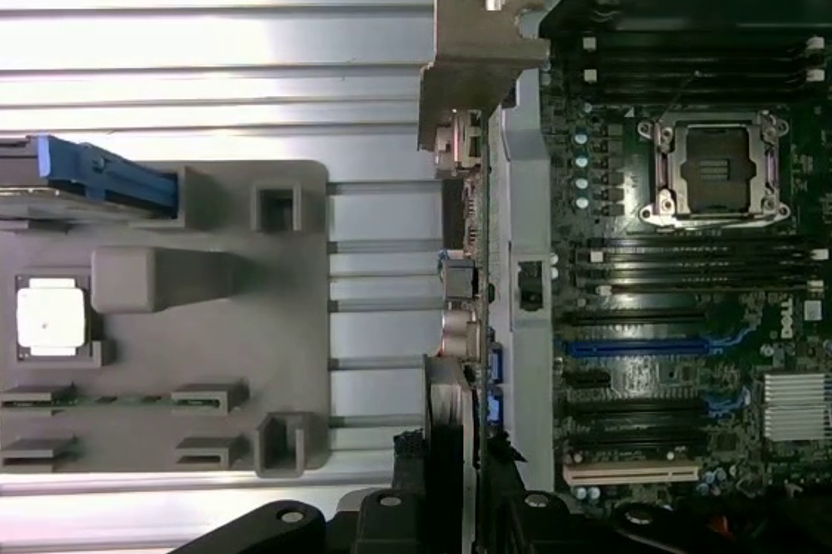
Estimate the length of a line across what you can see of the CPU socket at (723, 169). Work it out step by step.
Real span ≈ 8.3 cm
Edges: (655, 169), (777, 169)
Apparent span = 777 - 655 = 122 px
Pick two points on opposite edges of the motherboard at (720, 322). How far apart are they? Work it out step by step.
Real span ≈ 30.6 cm
Edges: (720, 34), (720, 495)
Apparent span = 495 - 34 = 461 px
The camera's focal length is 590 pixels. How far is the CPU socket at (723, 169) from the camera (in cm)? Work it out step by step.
Depth = focal length * real span / apparent span = 590 * 8.3 / 122 = 40.1 cm
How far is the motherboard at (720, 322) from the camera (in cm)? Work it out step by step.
Depth = focal length * real span / apparent span = 590 * 30.6 / 461 = 39.2 cm
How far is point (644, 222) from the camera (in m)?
0.383
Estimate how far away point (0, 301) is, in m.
0.382
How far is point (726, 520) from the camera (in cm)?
36.3
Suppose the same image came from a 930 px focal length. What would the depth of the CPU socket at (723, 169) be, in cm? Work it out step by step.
Depth = focal length * real span / apparent span = 930 * 8.3 / 122 = 63.3 cm
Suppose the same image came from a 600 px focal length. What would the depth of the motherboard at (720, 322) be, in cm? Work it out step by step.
Depth = focal length * real span / apparent span = 600 * 30.6 / 461 = 39.8 cm
